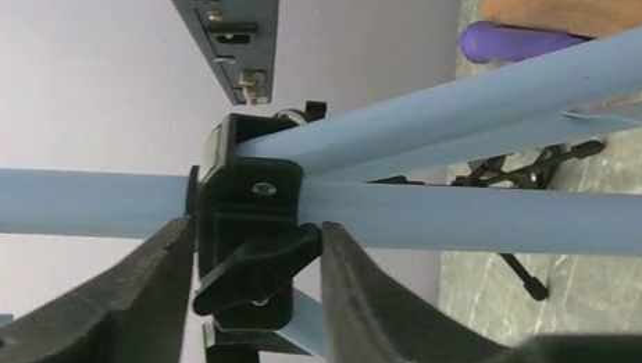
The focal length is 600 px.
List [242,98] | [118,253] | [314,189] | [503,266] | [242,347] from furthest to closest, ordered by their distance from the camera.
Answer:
[118,253]
[503,266]
[242,98]
[242,347]
[314,189]

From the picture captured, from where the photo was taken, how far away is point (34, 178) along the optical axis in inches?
6.50

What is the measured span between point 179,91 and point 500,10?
454 millimetres

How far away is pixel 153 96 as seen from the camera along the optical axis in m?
0.868

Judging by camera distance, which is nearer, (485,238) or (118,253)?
(485,238)

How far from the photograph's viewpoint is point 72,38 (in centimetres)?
84.4

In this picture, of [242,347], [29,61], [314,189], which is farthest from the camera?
[29,61]

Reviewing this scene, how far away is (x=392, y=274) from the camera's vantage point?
3.106 feet

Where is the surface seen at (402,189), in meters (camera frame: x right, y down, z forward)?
(0.023, 0.002, 0.174)

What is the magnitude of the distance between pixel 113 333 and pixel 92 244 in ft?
3.079

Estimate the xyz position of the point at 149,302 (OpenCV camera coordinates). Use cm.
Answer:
(-2.8, 1.9, 9.6)

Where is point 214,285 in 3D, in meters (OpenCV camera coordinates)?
(-0.028, 0.027, 0.157)

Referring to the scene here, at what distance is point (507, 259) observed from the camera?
0.596m

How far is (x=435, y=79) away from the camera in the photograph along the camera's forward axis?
90.5 centimetres

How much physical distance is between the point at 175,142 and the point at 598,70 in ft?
2.623

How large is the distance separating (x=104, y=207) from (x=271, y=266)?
52 mm

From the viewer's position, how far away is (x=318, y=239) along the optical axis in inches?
5.94

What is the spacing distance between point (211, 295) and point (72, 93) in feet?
2.590

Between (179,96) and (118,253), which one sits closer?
(179,96)

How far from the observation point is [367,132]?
14.6cm

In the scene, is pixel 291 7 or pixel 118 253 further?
pixel 118 253

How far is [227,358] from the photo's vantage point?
0.466 metres

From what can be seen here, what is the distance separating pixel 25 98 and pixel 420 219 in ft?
2.725
